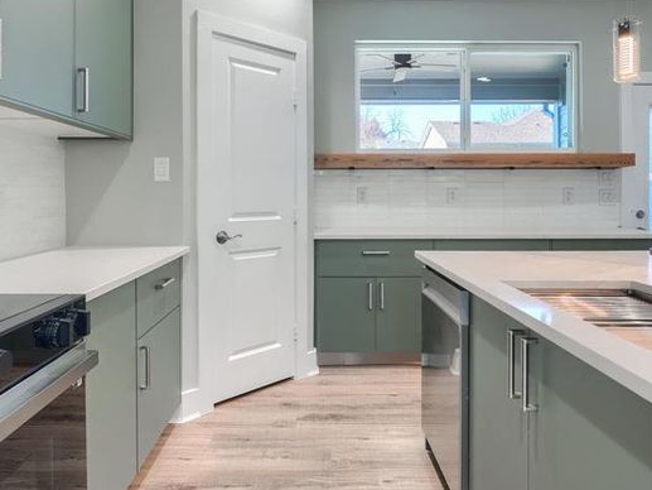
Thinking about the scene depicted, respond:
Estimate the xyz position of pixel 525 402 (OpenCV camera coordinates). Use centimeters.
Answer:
(47, 37, 141)

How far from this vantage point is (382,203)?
14.5 ft

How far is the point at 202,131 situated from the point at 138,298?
1.13m

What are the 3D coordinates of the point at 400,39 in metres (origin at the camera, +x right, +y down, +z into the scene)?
(0.57, -1.57, 4.38)

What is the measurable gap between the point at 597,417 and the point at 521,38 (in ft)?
13.1

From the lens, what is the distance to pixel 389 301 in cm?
387

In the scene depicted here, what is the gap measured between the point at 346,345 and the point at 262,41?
6.52ft

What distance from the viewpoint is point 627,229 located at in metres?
4.49

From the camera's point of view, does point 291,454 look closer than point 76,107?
No

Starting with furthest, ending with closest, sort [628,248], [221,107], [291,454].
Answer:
[628,248] > [221,107] > [291,454]

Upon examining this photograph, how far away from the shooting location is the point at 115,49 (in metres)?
2.58

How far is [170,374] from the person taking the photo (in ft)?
8.68

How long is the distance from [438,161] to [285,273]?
1.54m

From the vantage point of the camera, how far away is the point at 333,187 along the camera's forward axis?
172 inches

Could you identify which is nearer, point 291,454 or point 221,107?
point 291,454

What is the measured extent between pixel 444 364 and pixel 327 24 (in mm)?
3098

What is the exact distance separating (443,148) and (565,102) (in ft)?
3.42

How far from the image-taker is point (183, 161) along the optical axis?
9.41 ft

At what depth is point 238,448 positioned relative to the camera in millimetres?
2605

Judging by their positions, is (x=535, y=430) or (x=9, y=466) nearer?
(x=9, y=466)

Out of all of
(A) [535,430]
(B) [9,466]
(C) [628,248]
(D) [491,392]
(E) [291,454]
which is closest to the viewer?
(B) [9,466]

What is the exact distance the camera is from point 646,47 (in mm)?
4530

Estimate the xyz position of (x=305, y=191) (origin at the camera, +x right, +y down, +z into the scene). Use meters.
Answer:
(-0.13, -0.33, 3.56)
